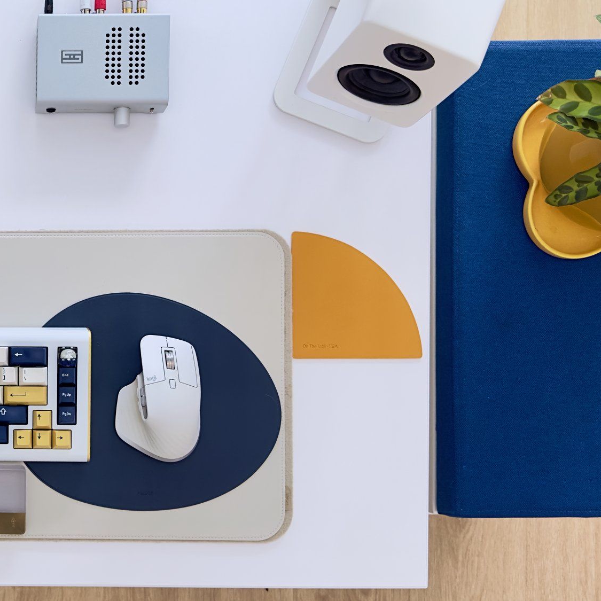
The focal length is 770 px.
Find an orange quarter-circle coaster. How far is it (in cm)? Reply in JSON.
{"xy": [347, 305], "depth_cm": 77.4}
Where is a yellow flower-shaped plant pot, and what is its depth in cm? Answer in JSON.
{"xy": [593, 214], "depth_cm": 72.9}
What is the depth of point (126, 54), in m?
0.752
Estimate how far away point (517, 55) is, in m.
0.772
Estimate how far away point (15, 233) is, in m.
0.773
